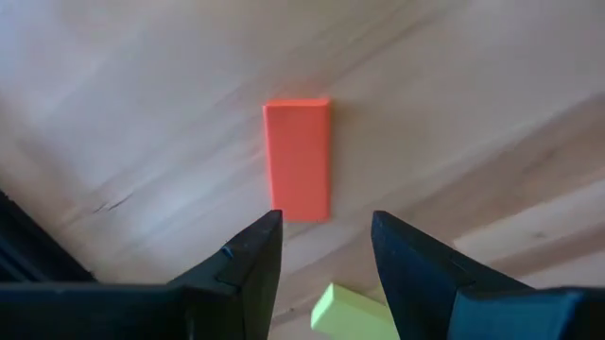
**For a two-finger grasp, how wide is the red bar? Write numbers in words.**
Three centimetres.

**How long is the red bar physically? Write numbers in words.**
Six centimetres.

